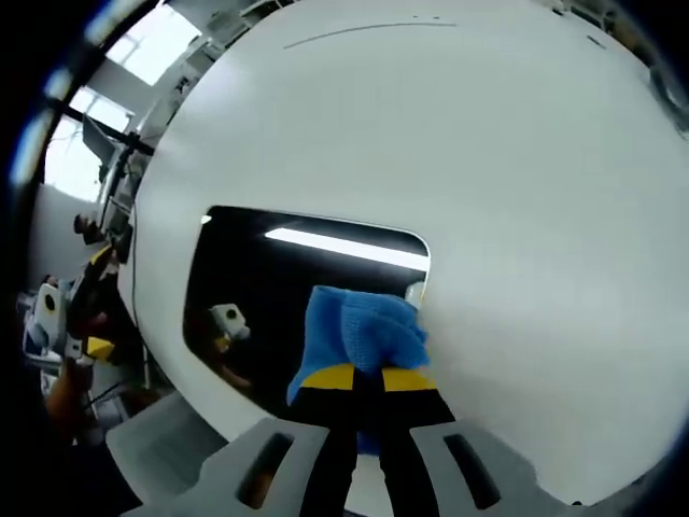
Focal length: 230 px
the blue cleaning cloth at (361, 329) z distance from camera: 10.1 centimetres.
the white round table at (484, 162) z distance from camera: 12.9 centimetres.
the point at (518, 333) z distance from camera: 10.8 centimetres.
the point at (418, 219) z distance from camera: 13.8 centimetres.
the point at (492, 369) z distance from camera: 11.0 centimetres.
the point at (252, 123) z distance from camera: 21.6 centimetres.
